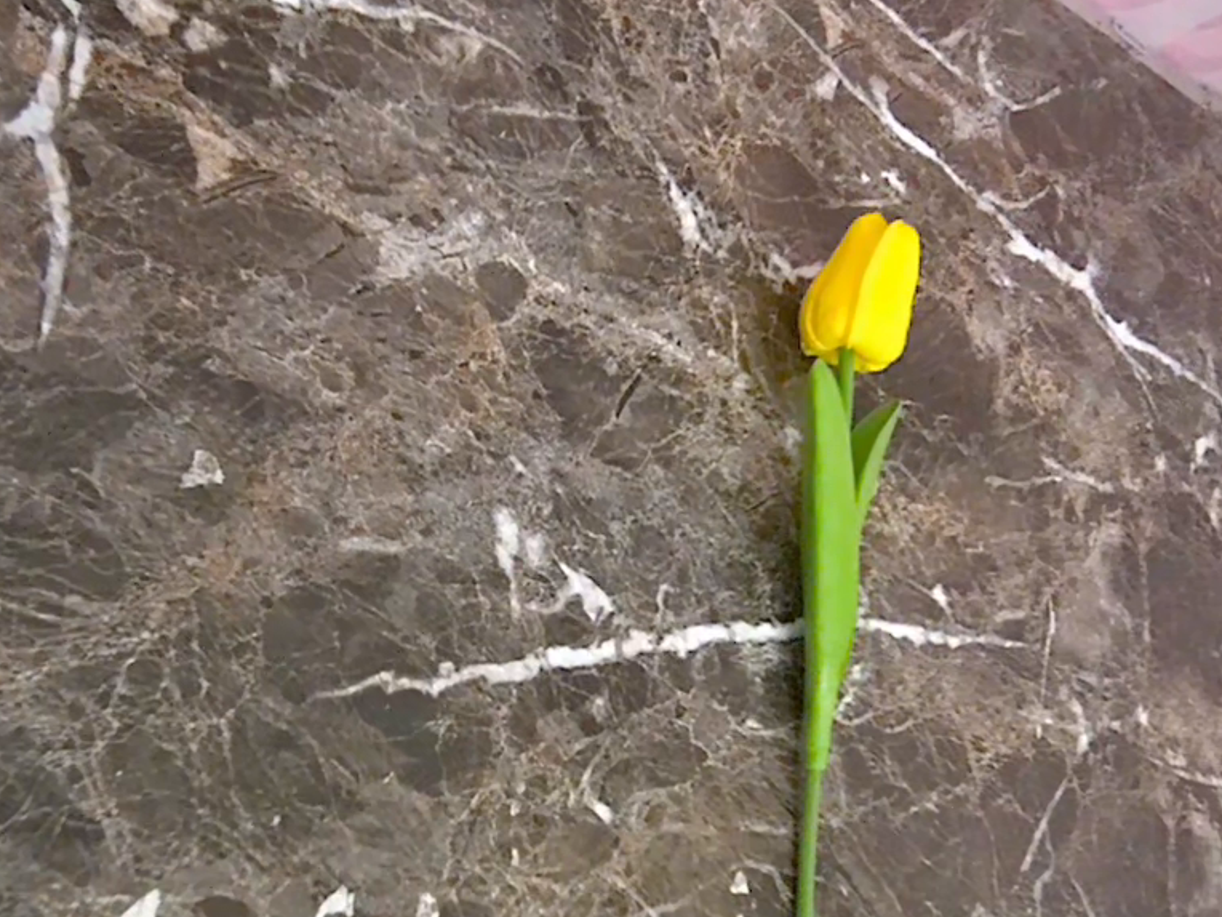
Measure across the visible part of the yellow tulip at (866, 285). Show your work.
Physical size: about 4.2 cm
Edges: (844, 356), (886, 221)
Size in pixels = sqrt((886 - 844)^2 + (356 - 221)^2) = 141 px
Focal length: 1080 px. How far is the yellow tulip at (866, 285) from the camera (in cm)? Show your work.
Depth = focal length * physical size / size in pixels = 1080 * 4.2 / 141 = 32.2 cm
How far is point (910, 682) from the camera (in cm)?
36.6
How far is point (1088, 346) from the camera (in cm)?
44.7
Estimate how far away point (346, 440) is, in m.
0.273
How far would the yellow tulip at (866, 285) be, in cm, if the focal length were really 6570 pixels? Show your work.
Depth = focal length * physical size / size in pixels = 6570 * 4.2 / 141 = 195.7 cm
